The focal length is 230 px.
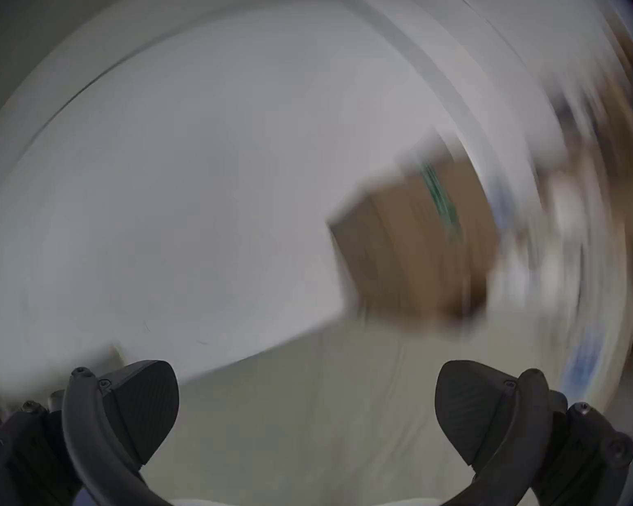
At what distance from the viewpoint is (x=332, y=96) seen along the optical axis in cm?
138.0

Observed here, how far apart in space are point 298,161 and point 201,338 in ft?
3.864

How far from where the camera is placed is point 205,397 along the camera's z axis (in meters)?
0.736

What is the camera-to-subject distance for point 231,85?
1.265m

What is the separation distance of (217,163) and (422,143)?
4.689 feet

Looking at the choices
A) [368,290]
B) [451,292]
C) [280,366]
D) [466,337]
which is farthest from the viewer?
[368,290]

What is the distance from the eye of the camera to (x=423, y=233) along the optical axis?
0.738 metres

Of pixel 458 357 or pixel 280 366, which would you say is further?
pixel 280 366

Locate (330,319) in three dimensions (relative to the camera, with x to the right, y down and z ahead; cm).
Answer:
(8.0, 38.2, 129.1)

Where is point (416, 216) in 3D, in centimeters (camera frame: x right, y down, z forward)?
(34.1, -12.5, 73.7)

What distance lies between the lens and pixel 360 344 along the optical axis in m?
0.869

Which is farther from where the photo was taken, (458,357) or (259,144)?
(259,144)

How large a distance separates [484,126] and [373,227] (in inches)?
67.28

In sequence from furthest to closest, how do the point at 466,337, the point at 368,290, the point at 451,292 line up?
the point at 368,290, the point at 451,292, the point at 466,337

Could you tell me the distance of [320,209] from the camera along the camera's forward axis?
4.338 ft

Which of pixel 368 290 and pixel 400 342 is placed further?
pixel 368 290

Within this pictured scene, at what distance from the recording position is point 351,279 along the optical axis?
4.364ft

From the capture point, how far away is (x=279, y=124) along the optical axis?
51.45 inches

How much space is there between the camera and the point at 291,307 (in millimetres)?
1259

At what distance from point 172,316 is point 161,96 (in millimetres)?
1537

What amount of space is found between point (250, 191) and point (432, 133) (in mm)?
1439

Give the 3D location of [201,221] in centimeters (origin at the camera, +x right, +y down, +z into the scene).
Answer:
(-64.8, -18.1, 119.8)

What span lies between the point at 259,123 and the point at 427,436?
161.6 centimetres
